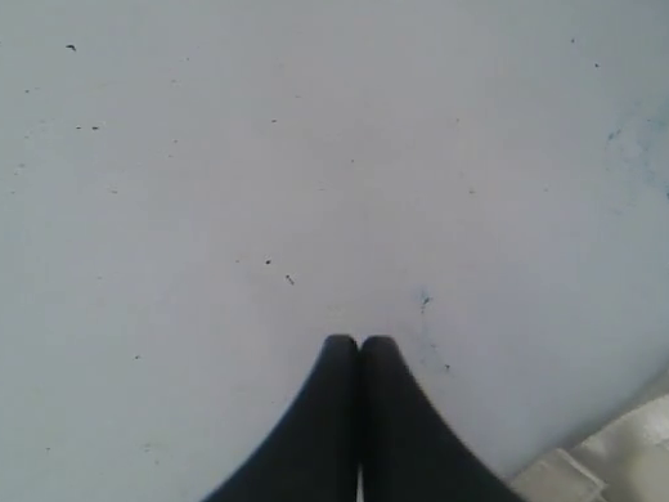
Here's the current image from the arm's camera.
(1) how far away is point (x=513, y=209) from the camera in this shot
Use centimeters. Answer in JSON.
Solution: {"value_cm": 35.7}
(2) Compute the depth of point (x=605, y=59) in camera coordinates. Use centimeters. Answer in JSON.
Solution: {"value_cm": 40.3}
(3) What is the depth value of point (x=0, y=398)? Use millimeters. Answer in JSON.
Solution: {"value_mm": 277}
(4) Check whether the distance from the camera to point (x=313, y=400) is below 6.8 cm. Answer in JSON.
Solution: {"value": false}
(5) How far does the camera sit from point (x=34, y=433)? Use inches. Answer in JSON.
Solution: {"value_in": 10.8}
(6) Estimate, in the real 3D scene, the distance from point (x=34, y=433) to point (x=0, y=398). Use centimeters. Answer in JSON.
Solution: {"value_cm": 2.1}
